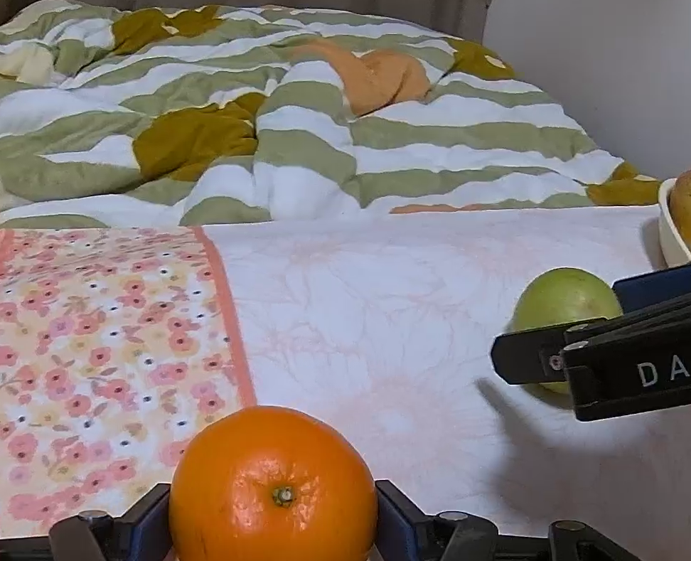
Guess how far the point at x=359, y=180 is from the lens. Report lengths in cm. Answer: About 65.2 cm.
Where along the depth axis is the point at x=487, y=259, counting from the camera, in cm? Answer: Approximately 27.3 cm.
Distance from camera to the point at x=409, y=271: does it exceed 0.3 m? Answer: no
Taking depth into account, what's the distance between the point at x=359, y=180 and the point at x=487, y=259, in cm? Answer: Around 39.9 cm, point to point.
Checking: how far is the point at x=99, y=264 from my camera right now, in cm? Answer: Maybe 22.6 cm.
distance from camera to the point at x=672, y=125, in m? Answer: The point at x=672, y=125 sits about 0.863 m away.
